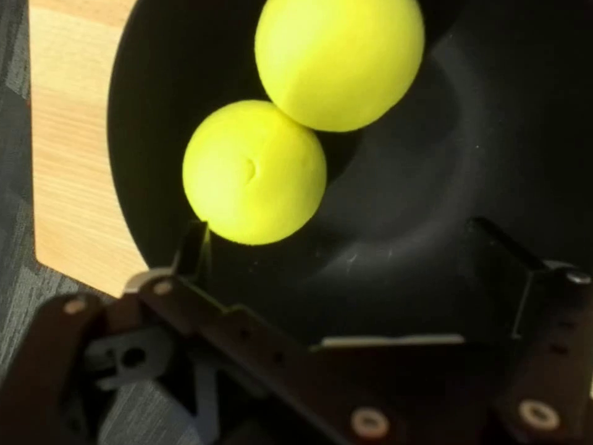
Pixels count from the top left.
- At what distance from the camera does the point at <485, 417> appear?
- ~0.077m
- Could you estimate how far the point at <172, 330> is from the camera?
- ~0.100m
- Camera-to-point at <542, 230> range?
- ~0.179m
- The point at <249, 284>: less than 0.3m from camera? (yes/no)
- Yes
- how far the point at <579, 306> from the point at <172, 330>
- ~0.088m
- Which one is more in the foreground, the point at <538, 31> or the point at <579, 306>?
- The point at <579, 306>
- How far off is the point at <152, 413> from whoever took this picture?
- ~1.449m
